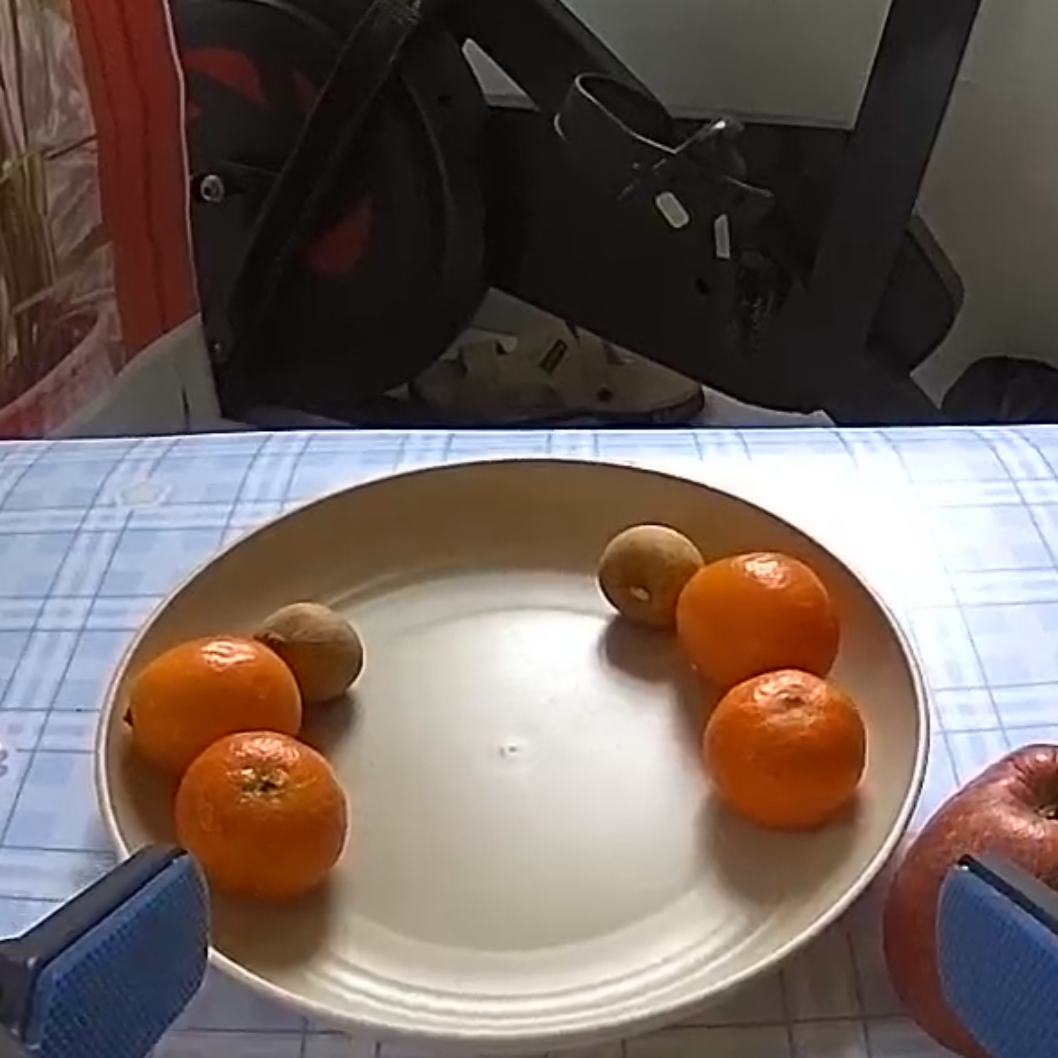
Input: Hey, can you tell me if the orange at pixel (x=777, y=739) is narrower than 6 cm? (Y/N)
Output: Y
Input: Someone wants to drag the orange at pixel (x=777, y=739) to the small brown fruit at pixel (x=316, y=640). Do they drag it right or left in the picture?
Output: left
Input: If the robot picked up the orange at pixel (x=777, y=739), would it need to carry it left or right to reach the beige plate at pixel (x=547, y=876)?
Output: left
